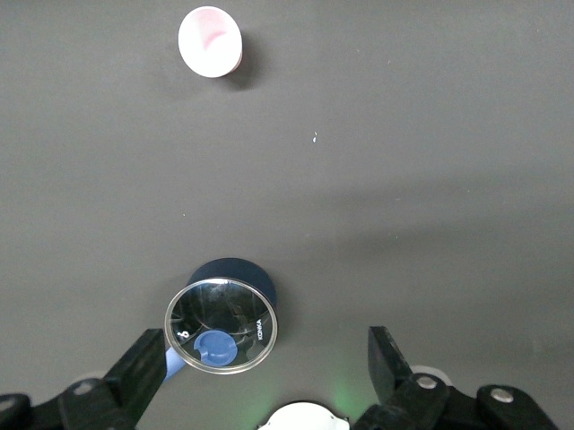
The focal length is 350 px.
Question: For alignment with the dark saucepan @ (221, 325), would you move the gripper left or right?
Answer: left

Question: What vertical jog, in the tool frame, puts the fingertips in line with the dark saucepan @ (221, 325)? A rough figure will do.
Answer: down 13 cm

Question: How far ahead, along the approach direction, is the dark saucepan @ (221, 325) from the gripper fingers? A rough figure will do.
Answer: ~35 cm

